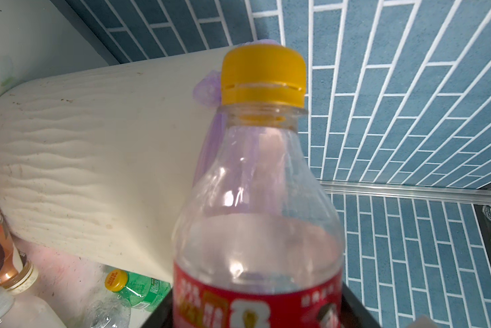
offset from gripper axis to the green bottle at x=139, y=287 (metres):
left by 0.207; down by 0.285
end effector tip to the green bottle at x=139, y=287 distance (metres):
0.408
